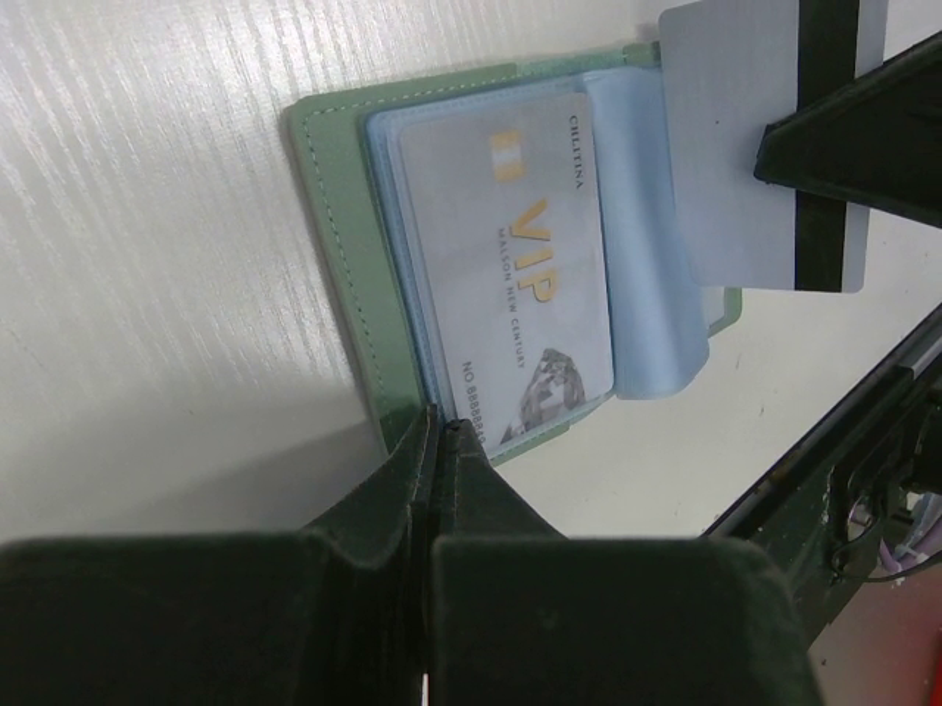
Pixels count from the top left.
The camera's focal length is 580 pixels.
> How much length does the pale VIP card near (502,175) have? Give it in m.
Approximately 0.085 m.
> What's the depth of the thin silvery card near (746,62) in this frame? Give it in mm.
Roughly 153 mm from the viewpoint.
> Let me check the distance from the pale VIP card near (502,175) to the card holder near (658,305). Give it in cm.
Somewhere around 6.8 cm.
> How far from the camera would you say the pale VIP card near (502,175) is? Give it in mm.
139 mm.
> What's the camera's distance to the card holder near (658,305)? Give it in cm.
Roughly 17.6 cm.
